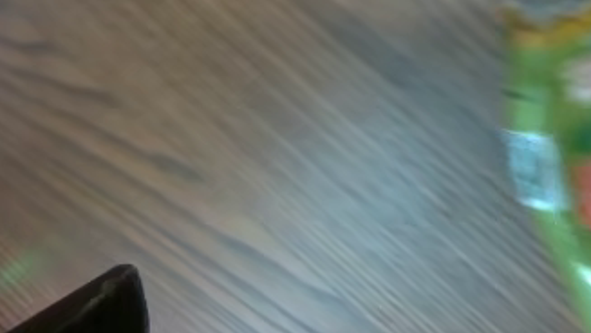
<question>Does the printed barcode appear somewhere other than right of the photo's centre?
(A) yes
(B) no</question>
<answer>(B) no</answer>
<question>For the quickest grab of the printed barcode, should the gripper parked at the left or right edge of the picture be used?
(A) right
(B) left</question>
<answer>(A) right</answer>
